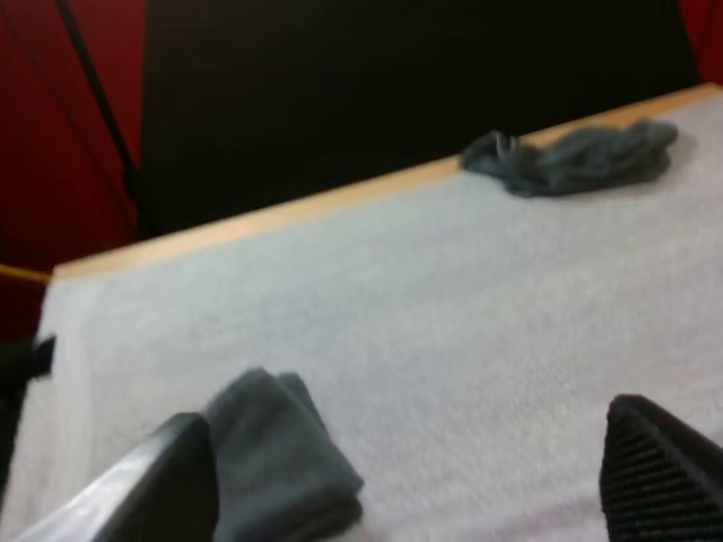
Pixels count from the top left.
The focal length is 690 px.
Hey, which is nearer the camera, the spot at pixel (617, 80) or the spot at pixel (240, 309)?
The spot at pixel (240, 309) is nearer the lens.

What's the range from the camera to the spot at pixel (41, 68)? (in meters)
Looks like 1.30 meters.

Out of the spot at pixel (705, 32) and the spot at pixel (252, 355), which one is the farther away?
I'd go with the spot at pixel (705, 32).

